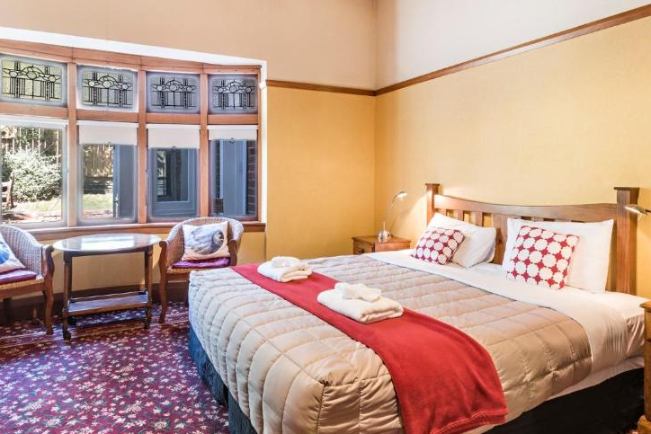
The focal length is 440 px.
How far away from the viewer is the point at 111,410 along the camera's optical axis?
2.66 meters

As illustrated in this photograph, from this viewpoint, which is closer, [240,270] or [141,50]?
[240,270]

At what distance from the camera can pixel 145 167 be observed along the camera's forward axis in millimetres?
4795

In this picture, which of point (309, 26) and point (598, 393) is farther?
point (309, 26)

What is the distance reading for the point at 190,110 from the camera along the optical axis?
16.3 ft

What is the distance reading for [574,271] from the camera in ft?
9.63

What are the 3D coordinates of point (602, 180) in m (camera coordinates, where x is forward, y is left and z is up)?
(3.02, -1.90, 0.26)

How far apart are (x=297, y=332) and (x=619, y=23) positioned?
2849mm

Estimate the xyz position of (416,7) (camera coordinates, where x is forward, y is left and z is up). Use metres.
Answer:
(4.51, -0.96, 2.22)

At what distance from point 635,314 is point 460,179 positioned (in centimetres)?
189

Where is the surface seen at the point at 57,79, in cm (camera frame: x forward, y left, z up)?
(438, 273, 141)

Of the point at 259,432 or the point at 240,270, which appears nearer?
the point at 259,432

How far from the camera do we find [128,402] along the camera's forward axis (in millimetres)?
2751

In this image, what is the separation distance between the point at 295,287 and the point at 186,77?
324cm

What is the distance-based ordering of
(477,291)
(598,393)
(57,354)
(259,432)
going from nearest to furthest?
(259,432)
(598,393)
(477,291)
(57,354)

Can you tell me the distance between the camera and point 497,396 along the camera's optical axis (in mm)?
1877

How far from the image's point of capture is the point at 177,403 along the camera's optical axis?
9.02 feet

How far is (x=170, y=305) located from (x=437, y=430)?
3.50 meters

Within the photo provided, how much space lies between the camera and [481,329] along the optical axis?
2149 millimetres

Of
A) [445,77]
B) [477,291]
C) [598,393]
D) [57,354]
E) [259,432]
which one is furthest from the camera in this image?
[445,77]

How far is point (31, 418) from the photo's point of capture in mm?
2569

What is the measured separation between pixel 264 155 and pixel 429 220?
1906 mm

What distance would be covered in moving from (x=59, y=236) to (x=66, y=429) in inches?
96.7
